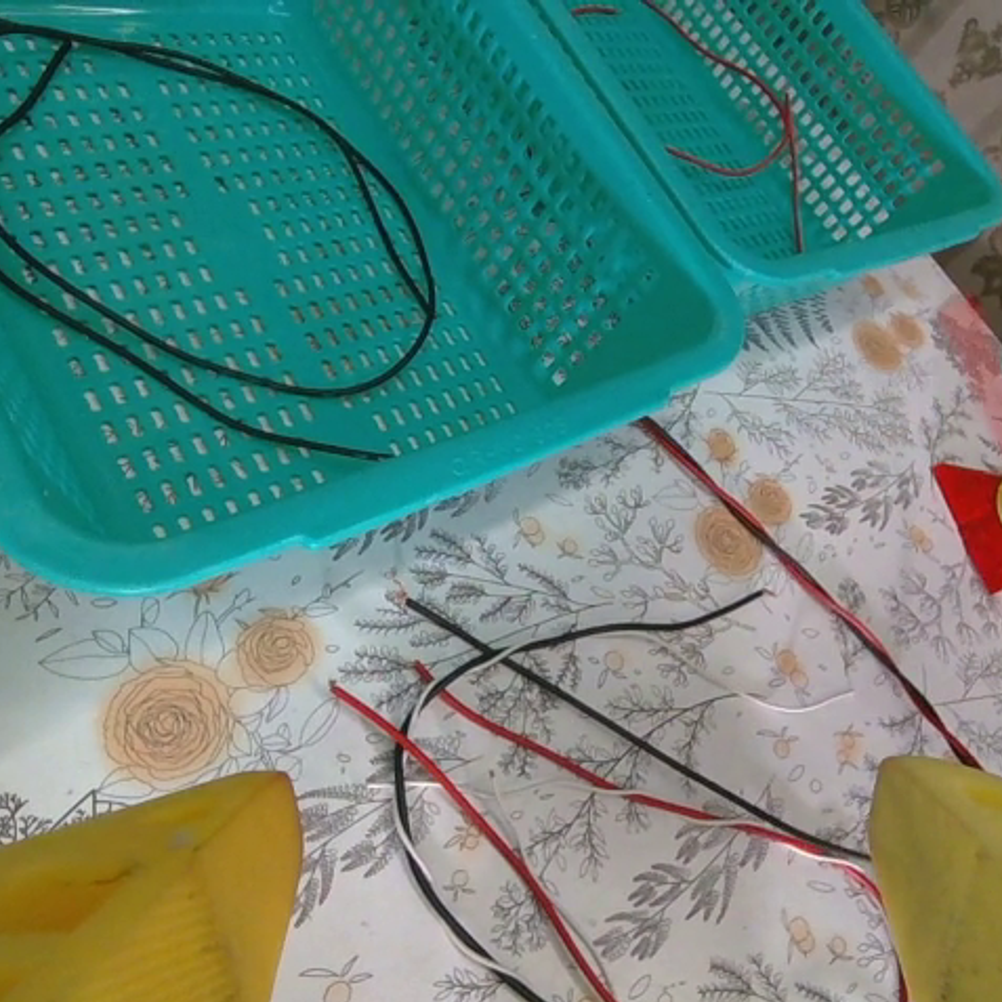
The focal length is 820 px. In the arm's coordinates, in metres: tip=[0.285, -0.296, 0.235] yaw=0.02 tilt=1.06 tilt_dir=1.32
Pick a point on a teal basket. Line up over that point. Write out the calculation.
Teal basket: at (173, 194)
Where the gripper would land: (303, 929)
Offset right in the image ≈ -0.102 m
Offset up in the image ≈ 0.287 m
Image right, in the arm's axes = (cos(yaw), sin(yaw)) = (cos(0.02), sin(0.02)) = (1.000, 0.020)
Image up, in the arm's axes = (-sin(yaw), cos(yaw)) = (-0.020, 1.000)
Move = offset right · image right + offset up · image up = -0.102 · (1.000, 0.020) + 0.287 · (-0.020, 1.000) = (-0.108, 0.285) m
New position = tip + move = (0.285, -0.296) + (-0.108, 0.285) = (0.177, -0.011) m
Distance to move = √((-0.108)² + 0.285²) = 0.305 m
Lined up before moving (within 0.02 m)? 0.305 ≥ 0.02, so no
